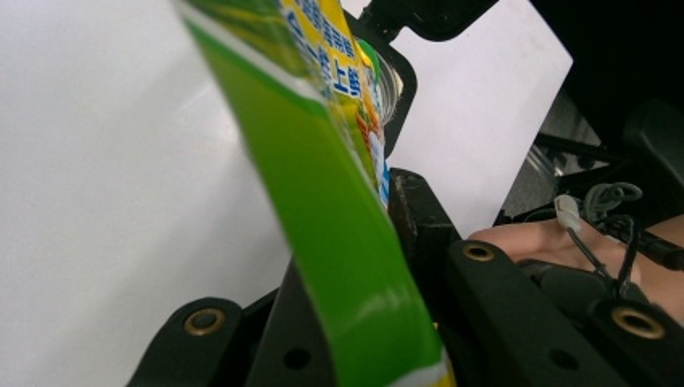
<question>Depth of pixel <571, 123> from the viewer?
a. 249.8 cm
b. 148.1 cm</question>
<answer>b. 148.1 cm</answer>
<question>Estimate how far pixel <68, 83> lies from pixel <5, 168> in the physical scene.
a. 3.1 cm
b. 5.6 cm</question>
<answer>b. 5.6 cm</answer>
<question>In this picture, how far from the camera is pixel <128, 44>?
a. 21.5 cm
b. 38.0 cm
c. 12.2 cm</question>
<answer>a. 21.5 cm</answer>
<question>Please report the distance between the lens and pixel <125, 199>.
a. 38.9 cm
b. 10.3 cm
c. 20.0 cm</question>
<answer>c. 20.0 cm</answer>
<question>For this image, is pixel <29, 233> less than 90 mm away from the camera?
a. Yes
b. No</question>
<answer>b. No</answer>
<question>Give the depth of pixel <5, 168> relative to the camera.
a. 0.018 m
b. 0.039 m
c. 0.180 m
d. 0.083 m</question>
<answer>c. 0.180 m</answer>
